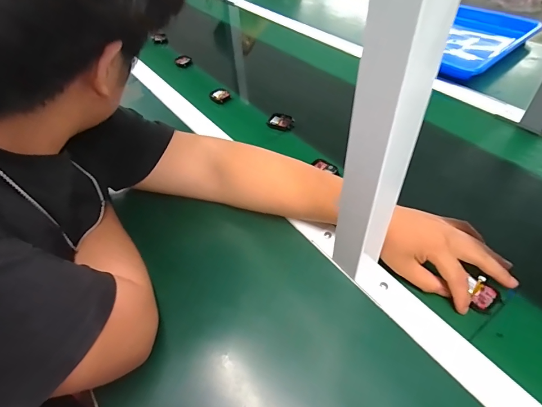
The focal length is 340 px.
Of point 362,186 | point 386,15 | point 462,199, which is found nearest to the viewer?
point 386,15

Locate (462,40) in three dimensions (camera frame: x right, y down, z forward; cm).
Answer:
(44.0, -37.4, 80.3)

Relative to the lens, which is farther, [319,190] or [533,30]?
[533,30]

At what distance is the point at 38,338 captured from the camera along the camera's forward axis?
0.828 ft

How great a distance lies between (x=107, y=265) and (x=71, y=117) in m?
0.149

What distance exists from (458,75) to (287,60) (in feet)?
4.191

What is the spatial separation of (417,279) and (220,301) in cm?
38.3

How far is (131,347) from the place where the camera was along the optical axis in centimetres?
33.4

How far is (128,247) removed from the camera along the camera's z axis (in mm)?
408

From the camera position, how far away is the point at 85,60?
28.1cm

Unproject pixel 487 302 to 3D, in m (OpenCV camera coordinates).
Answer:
(0.240, 0.110, 0.393)

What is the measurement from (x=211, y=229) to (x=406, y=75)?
466mm

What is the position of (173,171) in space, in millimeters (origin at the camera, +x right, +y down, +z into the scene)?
(-137, -44, 475)

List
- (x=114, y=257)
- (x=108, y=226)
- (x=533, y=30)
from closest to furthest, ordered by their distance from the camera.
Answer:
1. (x=114, y=257)
2. (x=108, y=226)
3. (x=533, y=30)

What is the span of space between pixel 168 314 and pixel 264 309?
0.182 meters

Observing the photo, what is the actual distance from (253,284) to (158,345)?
0.208 m

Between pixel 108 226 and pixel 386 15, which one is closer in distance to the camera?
pixel 386 15

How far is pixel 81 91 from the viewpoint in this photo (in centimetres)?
30.7

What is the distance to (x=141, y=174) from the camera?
1.609 feet

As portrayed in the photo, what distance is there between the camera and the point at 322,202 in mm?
474

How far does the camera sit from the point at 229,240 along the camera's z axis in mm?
639

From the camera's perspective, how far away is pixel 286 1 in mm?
1257
